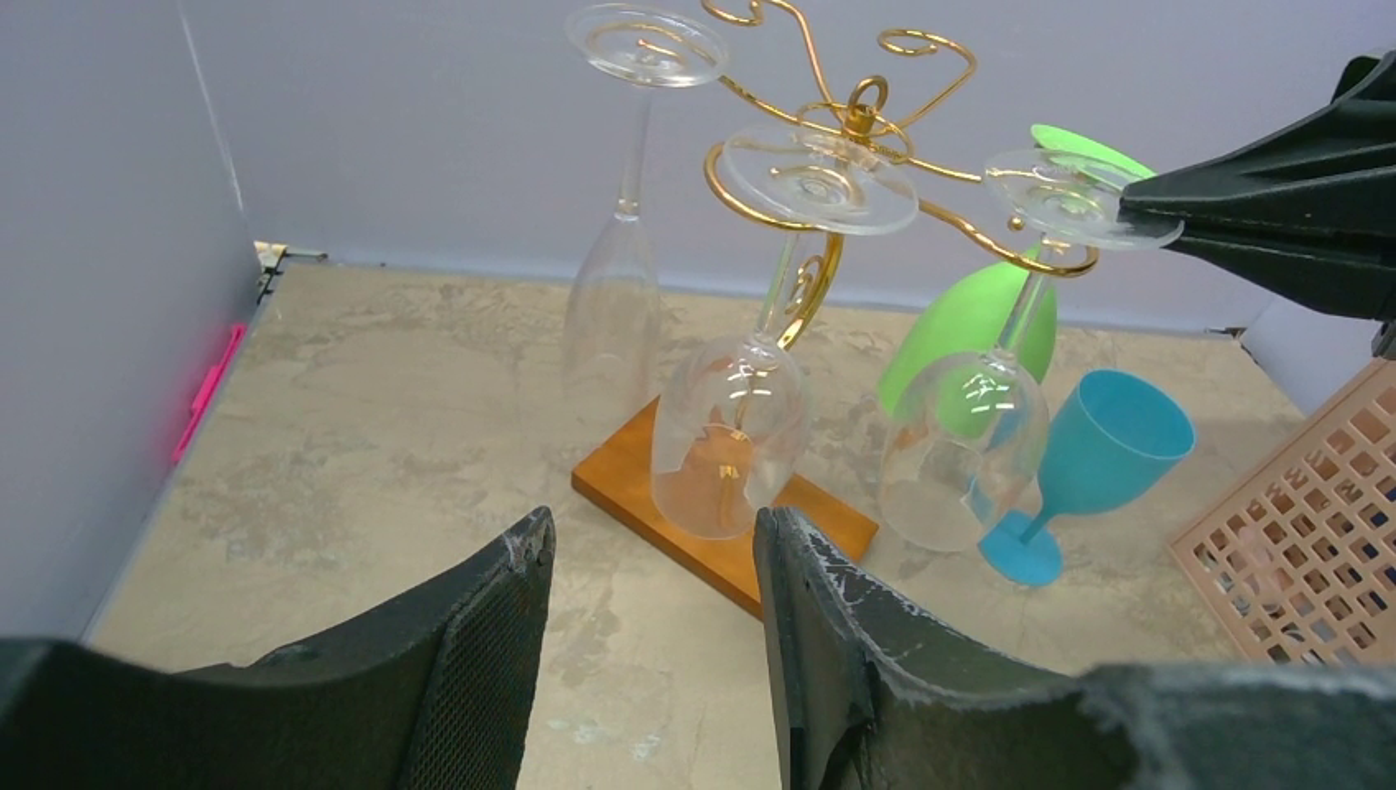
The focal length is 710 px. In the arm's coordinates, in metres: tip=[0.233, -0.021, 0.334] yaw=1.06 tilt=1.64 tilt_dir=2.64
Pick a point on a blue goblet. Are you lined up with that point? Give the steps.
Blue goblet: pixel (1092, 481)
Spot straight below the gripper: below the image
Error right in the image ≈ 0.311 m
Error up in the image ≈ 0.217 m
Image right, in the arm's axes = (cos(yaw), sin(yaw)) = (cos(1.06), sin(1.06)) = (0.489, 0.872)
Image up, in the arm's axes = (-sin(yaw), cos(yaw)) = (-0.872, 0.489)
Move = error right × image right + error up × image up = 0.311 × (0.489, 0.872) + 0.217 × (-0.872, 0.489) = (-0.037, 0.377) m
New position = tip + move = (0.233, -0.021) + (-0.037, 0.377) = (0.196, 0.356) m
Distance to move = √((-0.037)² + 0.377²) = 0.379 m
Lined up (within 0.02 m)? 0.379 ≥ 0.02, so no
